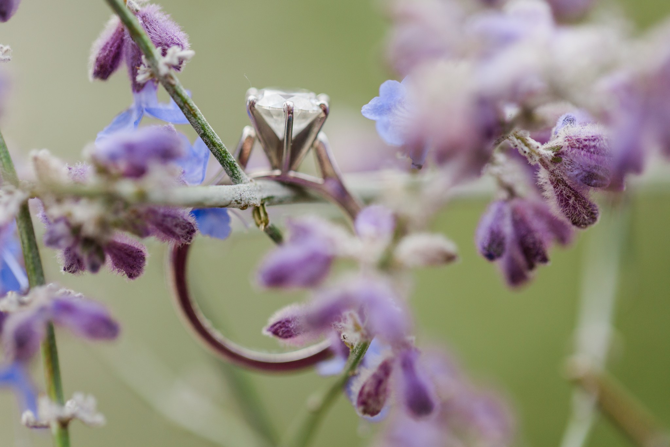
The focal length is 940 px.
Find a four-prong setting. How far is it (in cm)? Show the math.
Location: (294, 141)
Endpoints: (253, 89), (353, 216)
Apparent size = √((353 - 253)² + (216 - 89)²) = 162 px
Real size ≈ 1.6 cm
Depth = focal length × real size / apparent size = 940 × 1.6 / 162 = 9.3 cm
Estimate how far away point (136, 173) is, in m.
0.078
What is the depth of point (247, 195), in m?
0.089
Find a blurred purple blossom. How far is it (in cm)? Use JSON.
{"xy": [519, 236], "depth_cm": 9.6}
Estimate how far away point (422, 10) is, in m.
0.129
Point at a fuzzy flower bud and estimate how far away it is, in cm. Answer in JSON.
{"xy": [302, 255], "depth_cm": 8.0}
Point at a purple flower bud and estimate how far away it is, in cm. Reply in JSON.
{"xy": [138, 150], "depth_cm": 7.7}
